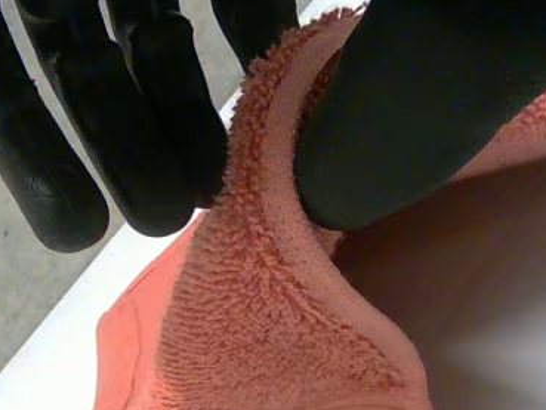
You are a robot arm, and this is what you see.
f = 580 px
Q1. closer to camera: the point at (3, 209) or the point at (85, 404)?
A1. point at (85, 404)

Q2. How far away does the point at (37, 316) sit from the point where this was shot? Report lengths in cm. Just the number.
A2. 66.4

Q3. At what distance from the camera does the point at (33, 311) appear? Report lengths in cm. Just the number.
A3. 66.2

Q4. Now find how far the point at (37, 316) is from the point at (93, 289). Report lengths in cm. Just the number.
A4. 11.2

Q5. nearer the camera? the point at (203, 48) or the point at (93, 289)
A5. point at (93, 289)

Q6. How far off is the point at (46, 320) from whoever took this picture? Report lengths in cm. Just the number.
A6. 65.3

Q7. Let me check the distance from the point at (203, 48) to the point at (33, 311). Report lengths in cm. Just the number.
A7. 38.9

